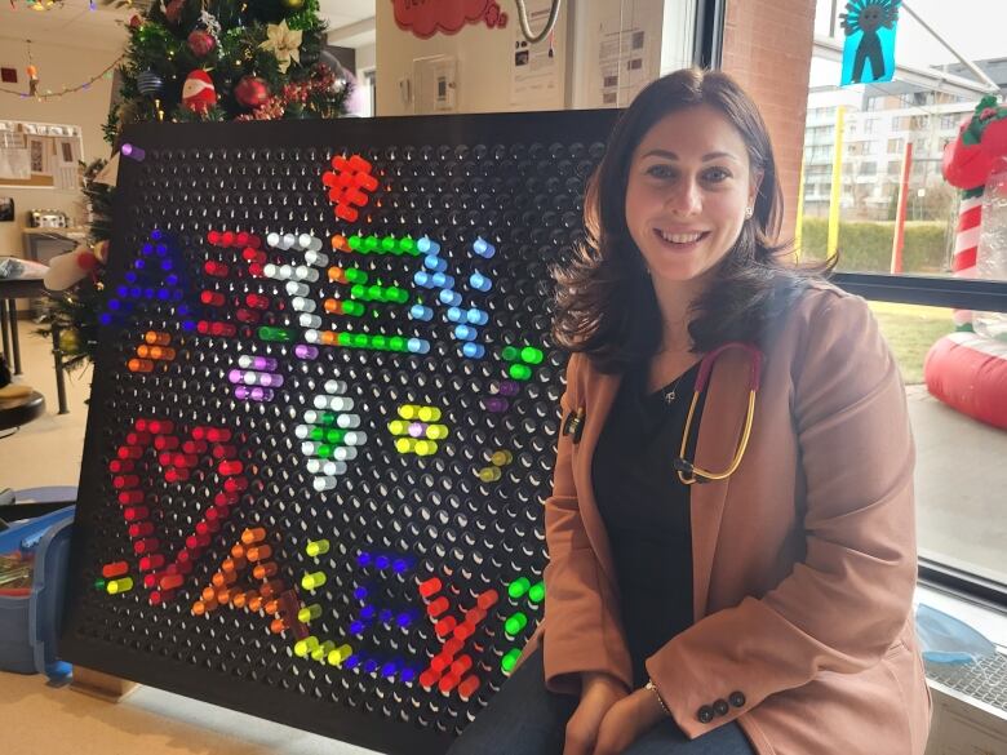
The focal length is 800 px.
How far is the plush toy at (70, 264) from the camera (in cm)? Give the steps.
Opposite edges: (44, 281), (104, 253)
Physical size ≈ 16.6 cm
Size in the image = √((104 - 44)² + (281 - 253)²) = 66 px
Depth = focal length × physical size / size in the image = 800 × 16.6 / 66 = 201.2 cm
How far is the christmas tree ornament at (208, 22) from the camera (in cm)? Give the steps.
Opposite edges: (202, 6), (218, 42)
Physical size ≈ 9.6 cm
Size in the image = √((218 - 202)² + (42 - 6)²) = 39 px
Depth = focal length × physical size / size in the image = 800 × 9.6 / 39 = 196.9 cm
